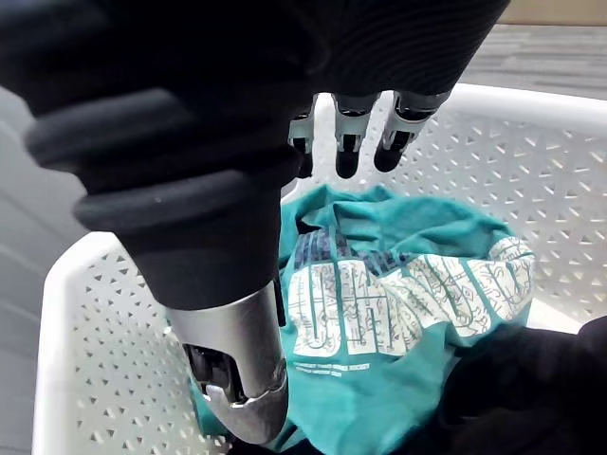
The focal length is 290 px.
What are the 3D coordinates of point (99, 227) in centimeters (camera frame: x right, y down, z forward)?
(-3.4, -0.2, 5.0)

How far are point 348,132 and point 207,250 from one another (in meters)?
0.130

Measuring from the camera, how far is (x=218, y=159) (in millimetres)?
49

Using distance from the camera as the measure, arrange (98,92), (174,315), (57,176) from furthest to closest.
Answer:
(57,176) > (174,315) > (98,92)

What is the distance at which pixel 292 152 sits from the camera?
0.201 ft

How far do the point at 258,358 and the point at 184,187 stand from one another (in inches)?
1.75

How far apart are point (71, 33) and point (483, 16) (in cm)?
7.8

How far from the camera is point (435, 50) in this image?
0.065m

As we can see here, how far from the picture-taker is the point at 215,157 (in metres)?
0.049

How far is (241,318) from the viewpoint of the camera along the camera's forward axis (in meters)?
0.065

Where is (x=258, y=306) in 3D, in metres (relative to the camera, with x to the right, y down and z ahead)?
(-0.008, 0.016, 0.066)

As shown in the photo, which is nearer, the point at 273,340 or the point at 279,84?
the point at 279,84

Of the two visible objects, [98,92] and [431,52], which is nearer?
[98,92]

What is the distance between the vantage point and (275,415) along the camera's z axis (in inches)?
3.11

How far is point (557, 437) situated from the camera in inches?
3.67

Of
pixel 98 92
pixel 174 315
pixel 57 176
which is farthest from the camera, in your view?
pixel 57 176

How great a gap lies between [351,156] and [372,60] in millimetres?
120

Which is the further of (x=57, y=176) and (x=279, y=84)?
(x=57, y=176)

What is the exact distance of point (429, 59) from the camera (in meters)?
0.067

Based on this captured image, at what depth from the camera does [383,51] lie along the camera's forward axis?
2.43 inches

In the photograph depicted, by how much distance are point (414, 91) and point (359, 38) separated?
0.033 metres

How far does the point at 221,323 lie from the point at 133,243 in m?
0.025

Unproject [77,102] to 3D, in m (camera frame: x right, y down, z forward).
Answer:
(-0.033, -0.021, 0.044)
